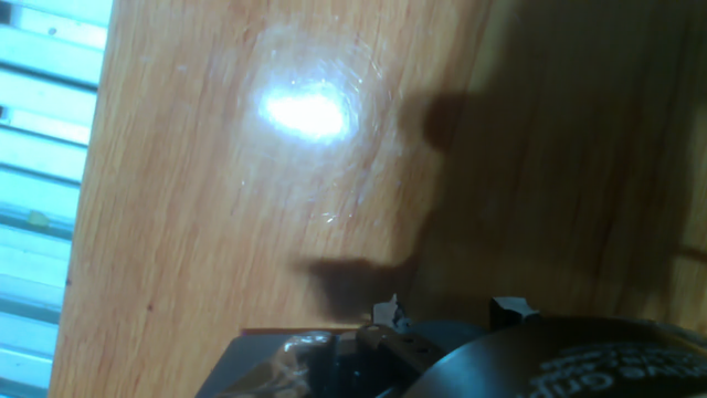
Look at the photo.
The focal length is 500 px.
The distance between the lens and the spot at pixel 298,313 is 25 centimeters.
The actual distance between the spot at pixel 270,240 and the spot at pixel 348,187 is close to 5 centimeters.
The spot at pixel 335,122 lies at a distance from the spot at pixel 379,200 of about 4 centimeters.
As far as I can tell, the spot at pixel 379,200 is 24 centimeters from the camera.
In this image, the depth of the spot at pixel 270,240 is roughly 24 centimeters.
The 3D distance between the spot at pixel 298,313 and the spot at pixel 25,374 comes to 14 centimeters.
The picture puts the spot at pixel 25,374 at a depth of 25 centimeters.
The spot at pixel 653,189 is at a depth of 24 centimeters.
